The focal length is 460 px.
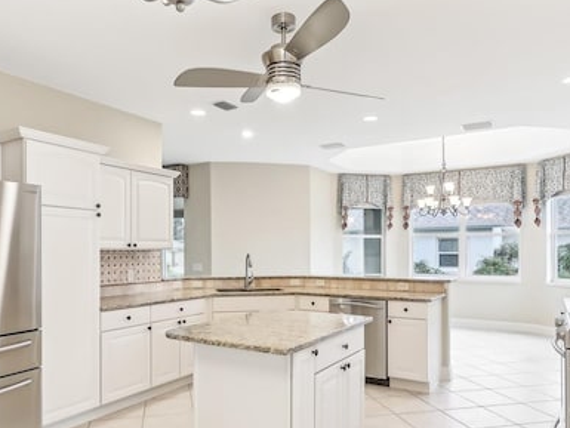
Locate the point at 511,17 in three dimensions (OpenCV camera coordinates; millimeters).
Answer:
(1312, -1133, 2789)

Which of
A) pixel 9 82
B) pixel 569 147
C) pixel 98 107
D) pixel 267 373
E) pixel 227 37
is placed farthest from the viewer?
pixel 569 147

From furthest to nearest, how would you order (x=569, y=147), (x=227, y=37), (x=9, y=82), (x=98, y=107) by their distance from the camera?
(x=569, y=147) → (x=98, y=107) → (x=9, y=82) → (x=227, y=37)

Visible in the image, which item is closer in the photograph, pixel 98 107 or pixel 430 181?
pixel 98 107

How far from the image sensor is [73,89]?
3.88 metres

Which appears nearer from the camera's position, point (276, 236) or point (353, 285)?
point (353, 285)

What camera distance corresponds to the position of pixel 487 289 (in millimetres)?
7392

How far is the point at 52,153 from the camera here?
3.15 meters

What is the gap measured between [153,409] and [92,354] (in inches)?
29.4

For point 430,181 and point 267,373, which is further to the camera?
point 430,181

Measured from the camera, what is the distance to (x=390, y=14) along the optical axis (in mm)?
2743

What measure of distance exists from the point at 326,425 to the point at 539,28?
267cm

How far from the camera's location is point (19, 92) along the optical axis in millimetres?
3609

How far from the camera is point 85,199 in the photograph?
335 centimetres

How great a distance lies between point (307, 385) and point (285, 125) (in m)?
3.47

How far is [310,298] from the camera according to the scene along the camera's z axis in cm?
468

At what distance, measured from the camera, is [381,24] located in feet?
9.37

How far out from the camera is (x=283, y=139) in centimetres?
577

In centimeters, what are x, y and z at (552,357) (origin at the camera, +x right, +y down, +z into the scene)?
(317, 171, 538)

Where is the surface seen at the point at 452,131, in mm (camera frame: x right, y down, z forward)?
(1907, -931, 5367)

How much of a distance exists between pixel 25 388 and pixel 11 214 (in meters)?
1.03

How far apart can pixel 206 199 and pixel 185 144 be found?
1.23m

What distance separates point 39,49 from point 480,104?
3690 millimetres
